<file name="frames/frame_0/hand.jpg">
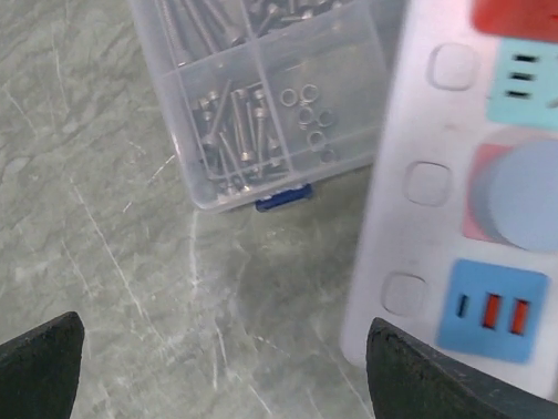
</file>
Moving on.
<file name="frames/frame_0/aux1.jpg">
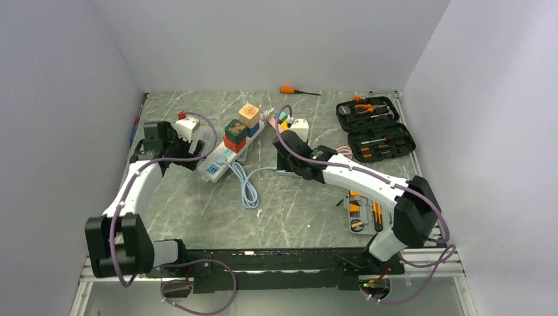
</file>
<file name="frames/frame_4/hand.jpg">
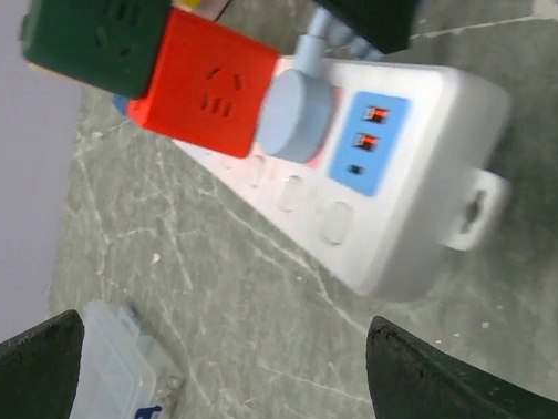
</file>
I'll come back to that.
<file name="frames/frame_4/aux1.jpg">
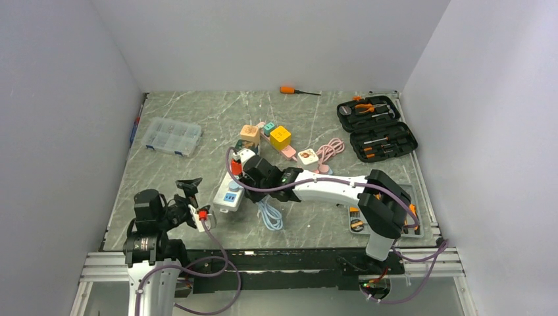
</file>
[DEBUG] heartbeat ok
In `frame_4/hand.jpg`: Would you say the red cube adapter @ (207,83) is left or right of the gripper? Left.
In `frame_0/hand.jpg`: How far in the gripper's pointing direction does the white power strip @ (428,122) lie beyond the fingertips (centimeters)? Approx. 7.0 cm.
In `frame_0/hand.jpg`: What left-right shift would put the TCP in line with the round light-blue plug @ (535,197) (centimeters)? 10.0 cm to the right.
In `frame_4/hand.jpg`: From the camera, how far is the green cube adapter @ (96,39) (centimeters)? Approx. 21.1 cm.
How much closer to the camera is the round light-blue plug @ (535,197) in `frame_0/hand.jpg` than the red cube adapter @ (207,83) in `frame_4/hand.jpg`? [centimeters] 8.7 cm.
